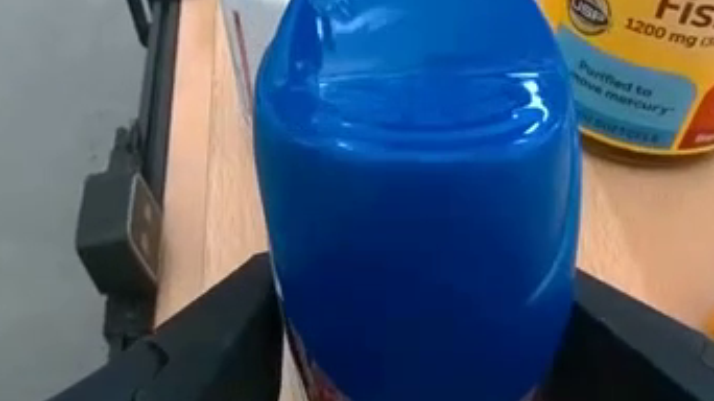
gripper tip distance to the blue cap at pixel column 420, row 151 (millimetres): 47
